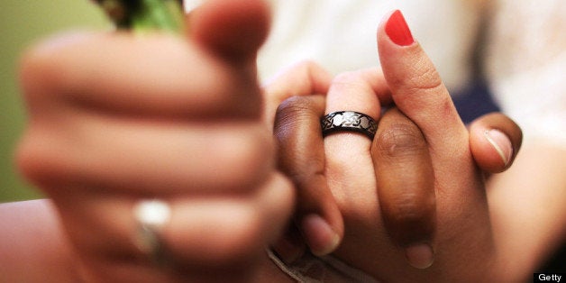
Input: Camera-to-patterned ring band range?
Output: 275mm.
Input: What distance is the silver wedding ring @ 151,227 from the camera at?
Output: Somewhere near 160mm.
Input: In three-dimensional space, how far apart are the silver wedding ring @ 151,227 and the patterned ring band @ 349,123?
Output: roughly 132mm
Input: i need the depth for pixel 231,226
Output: Looks like 163mm.
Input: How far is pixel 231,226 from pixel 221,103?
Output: Looks like 30mm.
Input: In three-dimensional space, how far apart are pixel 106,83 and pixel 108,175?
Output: 22mm
